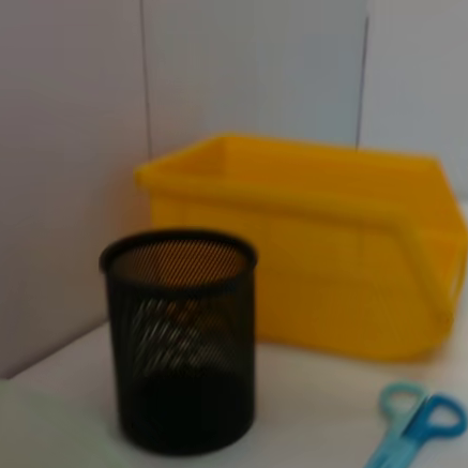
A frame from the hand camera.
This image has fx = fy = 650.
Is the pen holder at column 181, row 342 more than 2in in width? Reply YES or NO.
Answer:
YES
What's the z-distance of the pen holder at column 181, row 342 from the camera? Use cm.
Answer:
Close to 32.9cm.
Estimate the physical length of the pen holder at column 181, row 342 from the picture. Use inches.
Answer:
Somewhere around 5.0in.
